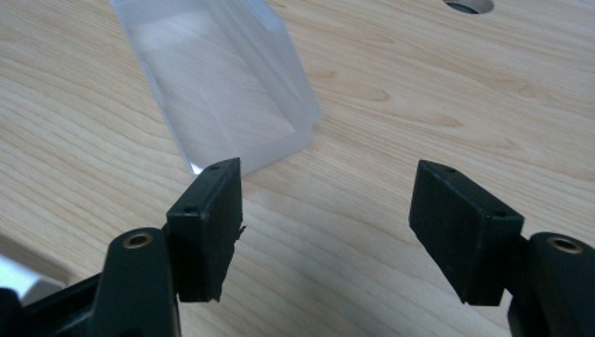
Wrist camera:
Report the depth value at the box at (216, 83). (in cm) Roughly is fine. Say it as you would aloud.
twenty-one centimetres
Report the depth value at point (564, 193). (in cm) Roughly is fine. Say it as you would aloud.
eighteen centimetres
Report the depth value at point (101, 139). (in cm) Roughly is fine. Say it as you would aloud.
eighteen centimetres
Report the depth value at point (167, 174). (in cm) Roughly is fine. Say it as you would aloud.
seventeen centimetres
